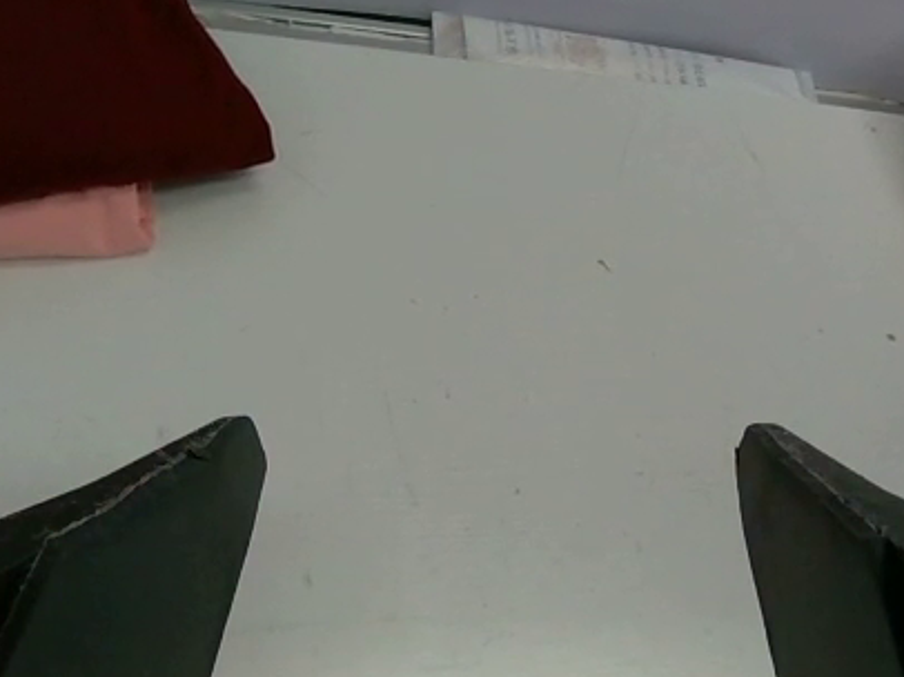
In photo terms, if a rope tied to the folded dark maroon t-shirt at <12, 56> is pulled rightwards, does the folded dark maroon t-shirt at <12, 56> move away from the centre or toward the centre? -> toward the centre
To get the folded dark maroon t-shirt at <12, 56> out of the picture by the longest sideways route, do I slide it right or left? -> right
